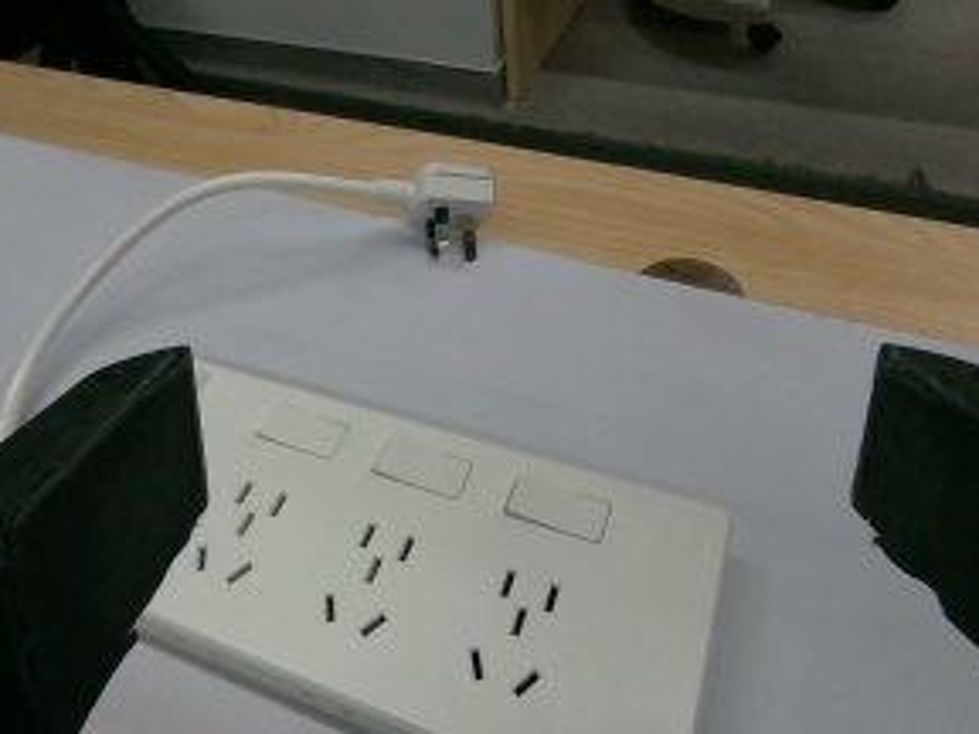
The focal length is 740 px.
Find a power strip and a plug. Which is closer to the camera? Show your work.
Power strip: at (436, 582), depth ≈ 20.8 cm
Plug: at (453, 195), depth ≈ 31.7 cm
Depths: 20.8 < 31.7
Closer: power strip
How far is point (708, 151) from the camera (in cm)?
139.2
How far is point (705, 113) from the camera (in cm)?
147.5
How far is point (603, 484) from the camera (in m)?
0.224
